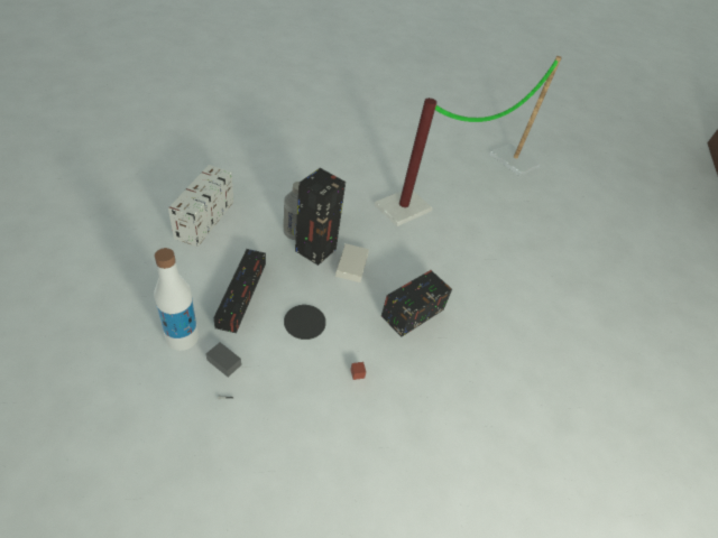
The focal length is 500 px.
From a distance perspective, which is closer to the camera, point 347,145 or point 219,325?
point 219,325

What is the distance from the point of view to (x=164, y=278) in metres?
0.820

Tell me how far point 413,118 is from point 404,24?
757 millimetres

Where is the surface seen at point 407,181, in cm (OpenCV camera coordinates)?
(12.0, -21.7, 123.8)

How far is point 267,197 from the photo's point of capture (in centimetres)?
127.5

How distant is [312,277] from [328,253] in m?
0.073

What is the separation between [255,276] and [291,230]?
0.554 feet

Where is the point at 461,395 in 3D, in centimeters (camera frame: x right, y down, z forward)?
(19.7, 24.2, 96.5)

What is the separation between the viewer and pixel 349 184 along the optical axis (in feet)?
4.451

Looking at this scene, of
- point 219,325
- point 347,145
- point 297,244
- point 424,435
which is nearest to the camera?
point 424,435

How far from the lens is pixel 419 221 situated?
1.292 m

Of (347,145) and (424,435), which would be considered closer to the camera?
(424,435)

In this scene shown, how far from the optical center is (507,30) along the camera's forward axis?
2.252 m

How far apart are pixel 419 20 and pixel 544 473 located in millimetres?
1951

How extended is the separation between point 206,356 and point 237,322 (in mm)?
87

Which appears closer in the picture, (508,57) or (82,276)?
(82,276)

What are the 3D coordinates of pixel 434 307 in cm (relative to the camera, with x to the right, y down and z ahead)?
(15.8, 8.1, 105.2)

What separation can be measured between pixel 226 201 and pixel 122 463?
62.1cm

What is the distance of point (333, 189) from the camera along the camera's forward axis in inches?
39.83

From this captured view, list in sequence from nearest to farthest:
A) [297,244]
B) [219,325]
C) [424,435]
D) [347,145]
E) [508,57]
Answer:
[424,435] < [219,325] < [297,244] < [347,145] < [508,57]

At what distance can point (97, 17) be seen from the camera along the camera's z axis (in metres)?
1.813

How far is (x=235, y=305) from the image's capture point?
3.249ft

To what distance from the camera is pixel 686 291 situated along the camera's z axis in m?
1.247
